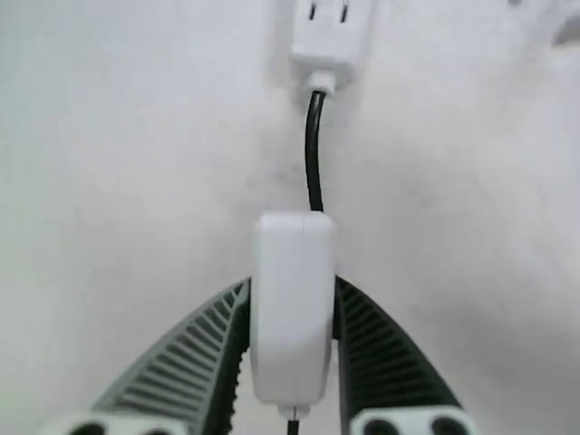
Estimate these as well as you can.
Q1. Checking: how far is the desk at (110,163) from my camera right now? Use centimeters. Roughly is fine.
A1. Approx. 18 centimeters.

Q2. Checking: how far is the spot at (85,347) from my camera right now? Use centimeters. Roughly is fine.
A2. Approx. 20 centimeters.

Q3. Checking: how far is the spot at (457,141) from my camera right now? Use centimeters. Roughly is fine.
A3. Approx. 15 centimeters.

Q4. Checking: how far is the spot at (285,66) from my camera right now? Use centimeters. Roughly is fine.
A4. Approx. 16 centimeters.

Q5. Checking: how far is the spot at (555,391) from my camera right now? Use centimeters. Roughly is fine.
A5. Approx. 16 centimeters.

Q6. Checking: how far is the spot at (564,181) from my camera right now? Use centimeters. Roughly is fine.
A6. Approx. 15 centimeters.

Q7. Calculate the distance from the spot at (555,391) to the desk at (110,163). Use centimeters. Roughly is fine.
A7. Approx. 20 centimeters.

